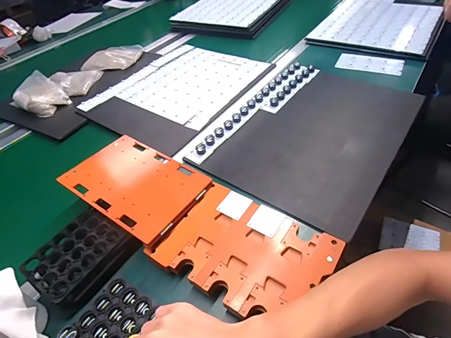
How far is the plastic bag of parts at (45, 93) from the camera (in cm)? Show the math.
Opposite edges: (27, 76), (68, 105)
Real size ≈ 14.3 cm
Size in pixels = √((68 - 27)² + (105 - 76)²) = 50 px
Focal length ≈ 290 px
Distance from the camera = focal length × real size / size in pixels = 290 × 14.3 / 50 = 82.9 cm
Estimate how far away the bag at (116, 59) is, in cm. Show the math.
Opposite edges: (84, 61), (140, 56)
Real size ≈ 19.7 cm
Size in pixels = √((140 - 84)² + (61 - 56)²) = 56 px
Distance from the camera = focal length × real size / size in pixels = 290 × 19.7 / 56 = 102.0 cm
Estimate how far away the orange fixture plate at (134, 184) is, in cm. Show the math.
Opposite edges: (56, 179), (211, 183)
Real size ≈ 27.9 cm
Size in pixels = √((211 - 56)² + (183 - 179)²) = 155 px
Distance from the camera = focal length × real size / size in pixels = 290 × 27.9 / 155 = 52.2 cm
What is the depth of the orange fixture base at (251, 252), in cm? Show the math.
Opposite edges: (144, 251), (344, 242)
Real size ≈ 30.3 cm
Size in pixels = √((344 - 144)² + (251 - 242)²) = 200 px
Distance from the camera = focal length × real size / size in pixels = 290 × 30.3 / 200 = 43.9 cm
